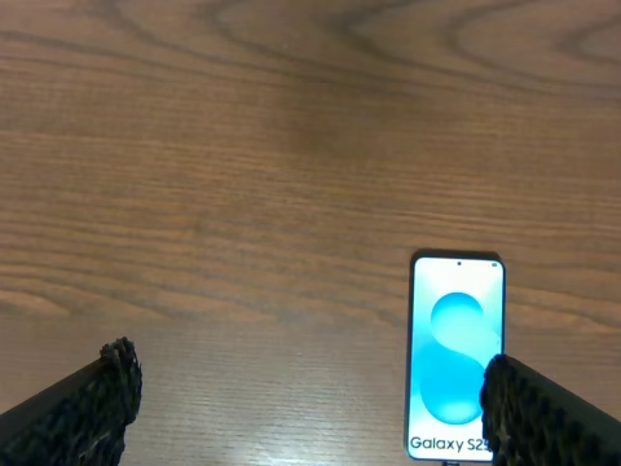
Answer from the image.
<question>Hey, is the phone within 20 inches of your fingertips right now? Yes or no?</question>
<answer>yes</answer>
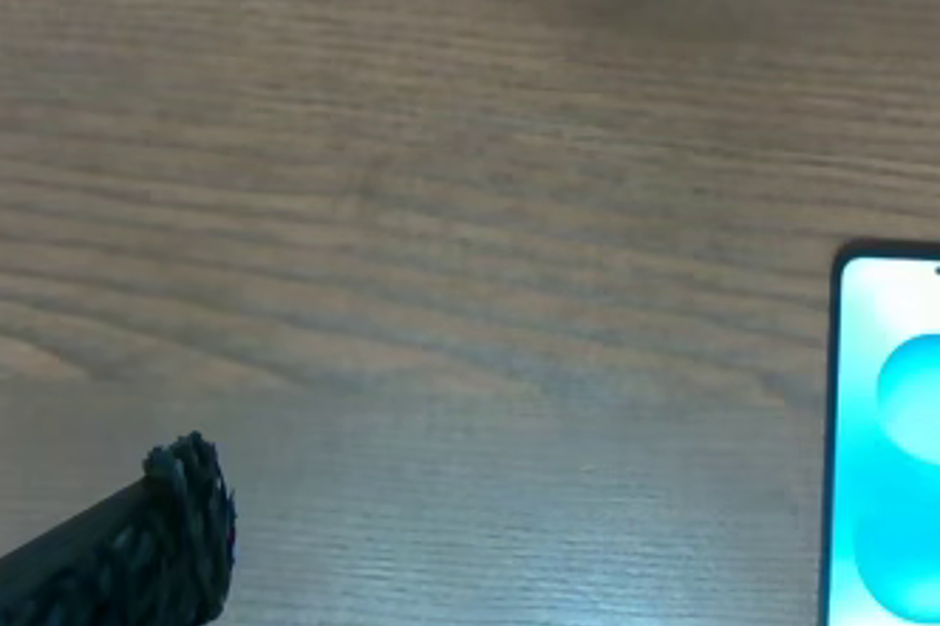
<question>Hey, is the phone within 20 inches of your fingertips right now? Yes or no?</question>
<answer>yes</answer>
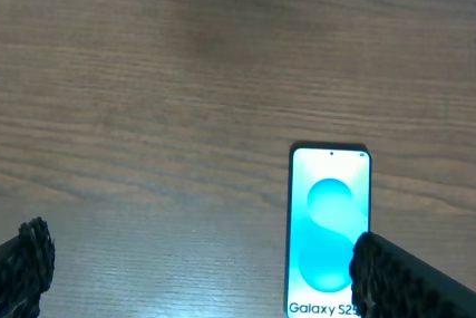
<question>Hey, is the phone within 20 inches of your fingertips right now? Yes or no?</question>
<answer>yes</answer>
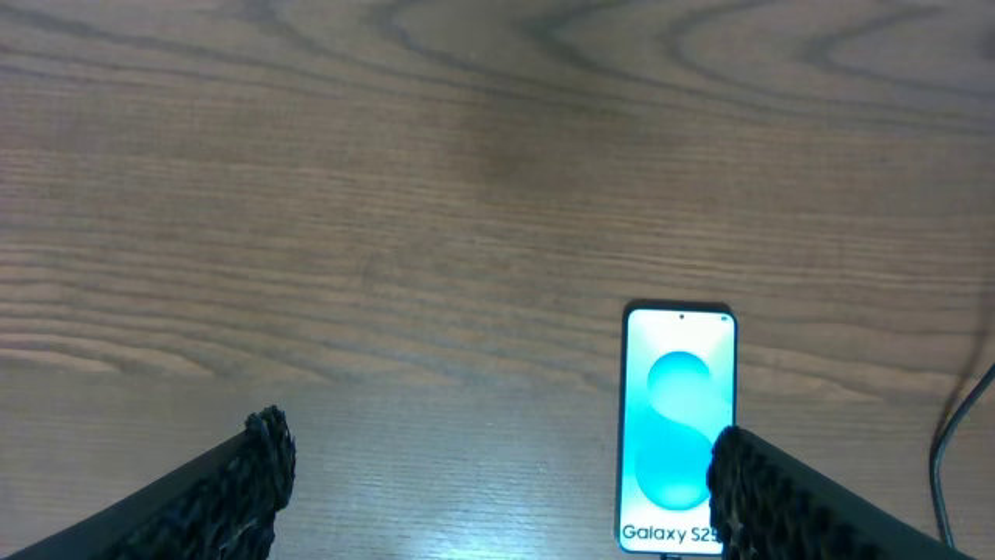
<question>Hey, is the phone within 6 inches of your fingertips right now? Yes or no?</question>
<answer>no</answer>
